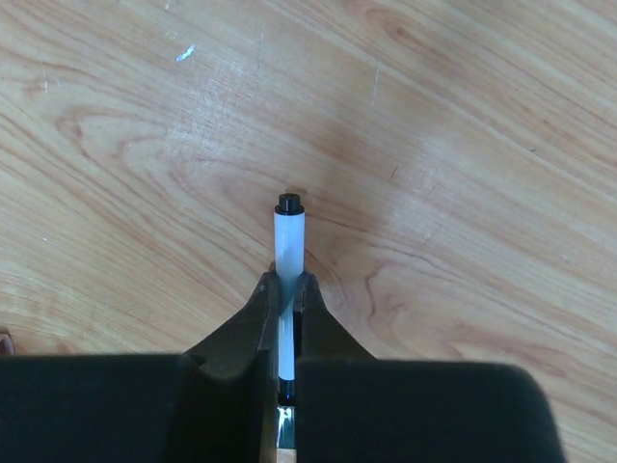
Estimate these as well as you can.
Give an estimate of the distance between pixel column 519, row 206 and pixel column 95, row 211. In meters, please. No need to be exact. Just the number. 0.15
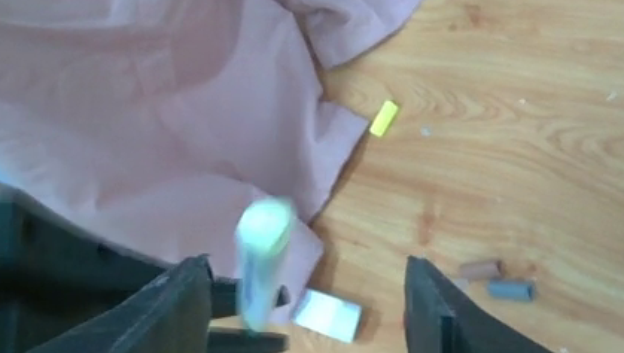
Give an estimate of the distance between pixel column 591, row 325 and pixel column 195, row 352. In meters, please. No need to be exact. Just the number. 0.33
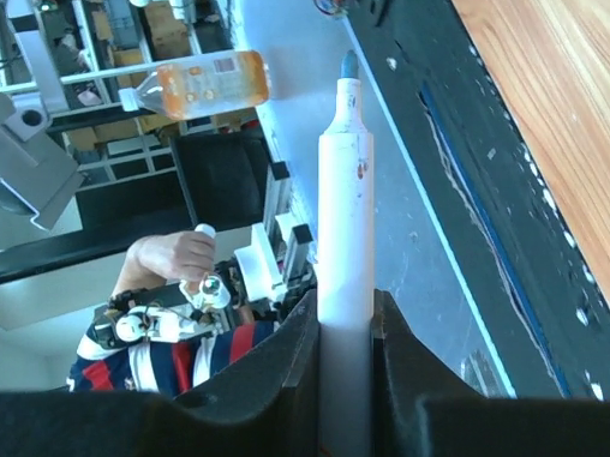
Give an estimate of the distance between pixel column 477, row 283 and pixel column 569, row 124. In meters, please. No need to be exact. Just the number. 0.15
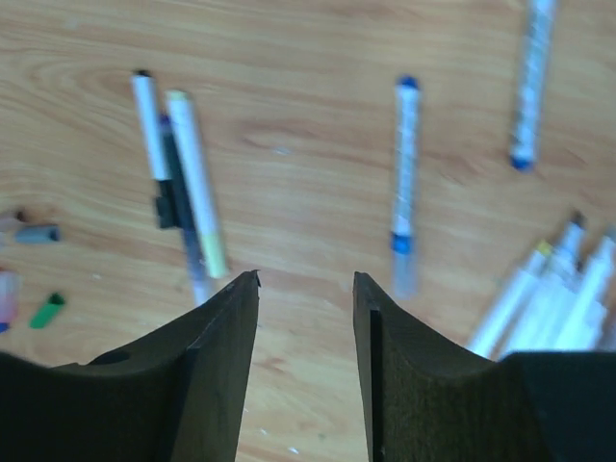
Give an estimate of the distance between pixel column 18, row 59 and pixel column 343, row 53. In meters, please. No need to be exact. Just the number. 0.22
